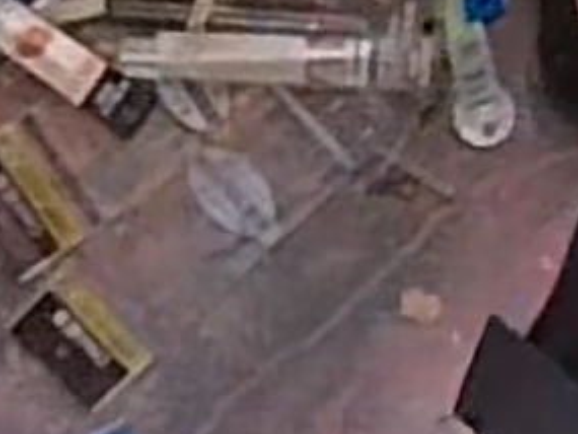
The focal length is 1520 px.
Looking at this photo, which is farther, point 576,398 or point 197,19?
point 197,19

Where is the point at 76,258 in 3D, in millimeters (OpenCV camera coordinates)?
(-101, 20, 724)

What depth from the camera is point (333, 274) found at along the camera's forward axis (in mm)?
732

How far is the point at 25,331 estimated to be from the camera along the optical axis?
72.6 cm

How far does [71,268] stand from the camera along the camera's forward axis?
724mm

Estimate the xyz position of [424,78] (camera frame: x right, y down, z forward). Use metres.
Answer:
(0.064, -0.065, 0.711)

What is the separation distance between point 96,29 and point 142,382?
0.171 meters

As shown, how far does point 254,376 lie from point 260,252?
6.1 centimetres

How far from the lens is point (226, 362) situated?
2.411ft

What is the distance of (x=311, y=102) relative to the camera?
2.348 ft

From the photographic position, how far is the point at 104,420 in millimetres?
739

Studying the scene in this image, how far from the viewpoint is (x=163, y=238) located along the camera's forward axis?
2.374 feet

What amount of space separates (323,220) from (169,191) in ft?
0.246

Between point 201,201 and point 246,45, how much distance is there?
0.254ft

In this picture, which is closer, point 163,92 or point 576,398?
point 576,398

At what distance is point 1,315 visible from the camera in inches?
28.57

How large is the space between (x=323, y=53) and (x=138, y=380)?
180mm

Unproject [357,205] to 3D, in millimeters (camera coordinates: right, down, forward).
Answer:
(33, -5, 727)

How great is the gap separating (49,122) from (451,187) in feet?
0.635

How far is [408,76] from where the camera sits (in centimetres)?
70.9
